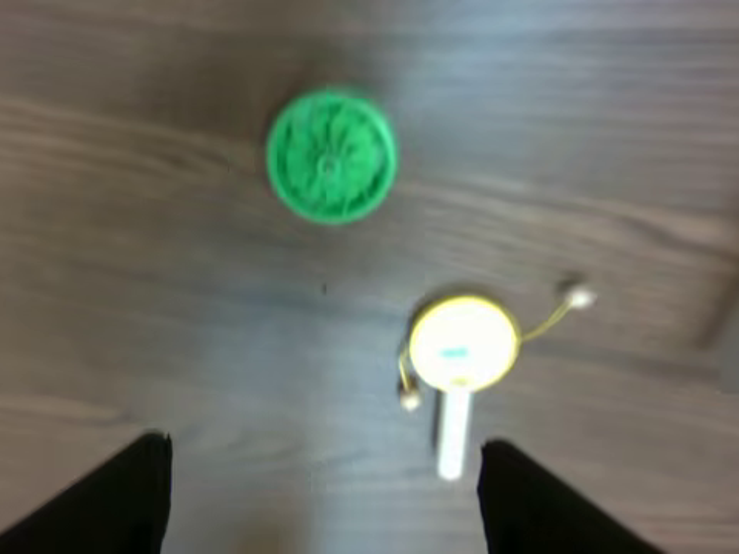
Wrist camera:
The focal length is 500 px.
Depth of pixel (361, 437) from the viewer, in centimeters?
Around 27.9 cm.
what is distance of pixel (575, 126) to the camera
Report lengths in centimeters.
Close to 21.1 cm.
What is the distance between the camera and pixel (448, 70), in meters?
It's about 0.201 m away.
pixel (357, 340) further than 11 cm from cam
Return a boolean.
true
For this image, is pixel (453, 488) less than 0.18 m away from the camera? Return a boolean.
false
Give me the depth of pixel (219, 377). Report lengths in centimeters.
It's roughly 26.1 cm from the lens.
